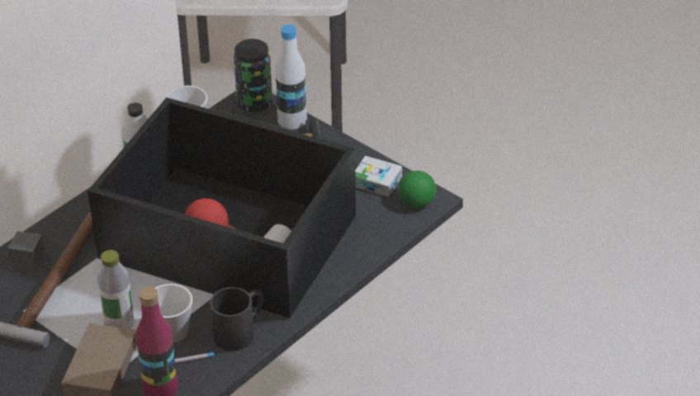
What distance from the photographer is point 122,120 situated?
3.624m

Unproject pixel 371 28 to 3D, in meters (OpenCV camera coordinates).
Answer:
(0.062, -0.484, 4.714)

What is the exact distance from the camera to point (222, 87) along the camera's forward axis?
177.63 inches

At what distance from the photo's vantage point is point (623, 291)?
153.82 inches

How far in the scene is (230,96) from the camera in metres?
3.485

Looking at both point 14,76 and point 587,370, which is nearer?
point 14,76

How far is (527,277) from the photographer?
3945 mm

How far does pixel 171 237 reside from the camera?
298.6 cm

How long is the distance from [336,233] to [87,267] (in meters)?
0.470

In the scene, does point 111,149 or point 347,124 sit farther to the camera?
point 347,124

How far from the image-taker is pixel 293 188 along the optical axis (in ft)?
10.501

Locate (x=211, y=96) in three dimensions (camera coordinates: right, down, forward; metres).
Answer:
(-0.375, -0.277, 4.485)

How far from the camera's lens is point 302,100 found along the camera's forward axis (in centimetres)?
336.7

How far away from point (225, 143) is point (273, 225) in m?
0.187

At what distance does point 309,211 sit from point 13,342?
579 millimetres

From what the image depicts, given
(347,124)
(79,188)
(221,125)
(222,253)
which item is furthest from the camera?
(347,124)

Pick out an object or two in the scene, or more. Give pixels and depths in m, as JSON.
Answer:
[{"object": "ball", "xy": [417, 189], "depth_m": 3.166}, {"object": "bottle", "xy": [290, 82], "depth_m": 3.323}]

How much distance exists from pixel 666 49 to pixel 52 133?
1.922 metres
